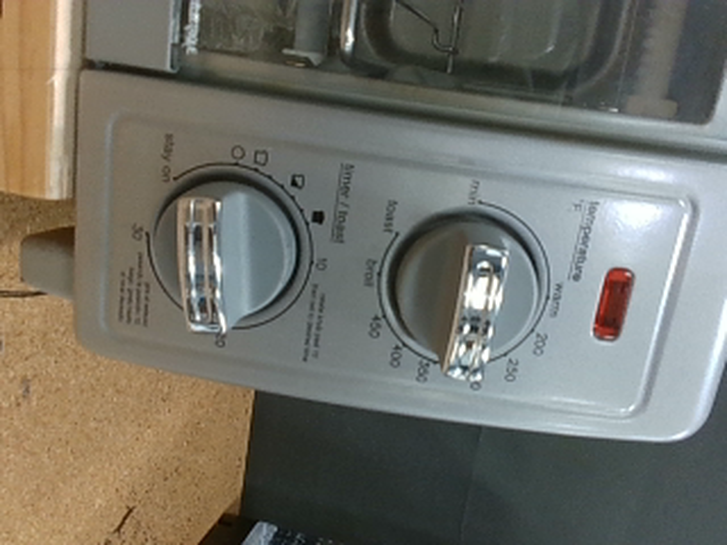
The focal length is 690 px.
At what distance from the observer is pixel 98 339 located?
19.1 centimetres

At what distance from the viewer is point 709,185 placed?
0.568 feet

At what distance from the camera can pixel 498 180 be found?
171 mm

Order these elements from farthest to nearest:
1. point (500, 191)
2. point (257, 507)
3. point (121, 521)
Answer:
point (257, 507) > point (121, 521) > point (500, 191)

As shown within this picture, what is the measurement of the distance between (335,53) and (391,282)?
0.059 metres

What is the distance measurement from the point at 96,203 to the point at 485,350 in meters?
0.107

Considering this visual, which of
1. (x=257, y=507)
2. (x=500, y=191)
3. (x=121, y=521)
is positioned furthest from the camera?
(x=257, y=507)

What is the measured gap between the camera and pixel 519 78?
176 mm

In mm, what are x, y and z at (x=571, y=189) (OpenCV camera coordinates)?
(49, -20, 172)

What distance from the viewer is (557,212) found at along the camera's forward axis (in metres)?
0.173

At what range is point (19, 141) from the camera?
0.180m

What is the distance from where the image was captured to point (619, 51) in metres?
0.175

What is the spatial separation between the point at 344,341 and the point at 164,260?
51 millimetres

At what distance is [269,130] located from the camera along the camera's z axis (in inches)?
6.82

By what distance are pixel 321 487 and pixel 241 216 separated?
0.479 meters

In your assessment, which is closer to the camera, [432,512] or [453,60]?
[453,60]

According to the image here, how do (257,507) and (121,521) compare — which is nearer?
(121,521)

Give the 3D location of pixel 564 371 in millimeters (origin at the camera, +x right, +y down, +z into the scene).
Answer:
(50, 27, 183)

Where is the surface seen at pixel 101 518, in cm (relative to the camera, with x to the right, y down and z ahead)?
(-14.7, 13.4, 37.7)

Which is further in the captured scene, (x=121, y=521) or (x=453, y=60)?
(x=121, y=521)

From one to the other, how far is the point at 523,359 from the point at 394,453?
415mm

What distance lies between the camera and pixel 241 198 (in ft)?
0.557

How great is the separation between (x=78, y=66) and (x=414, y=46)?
0.277ft
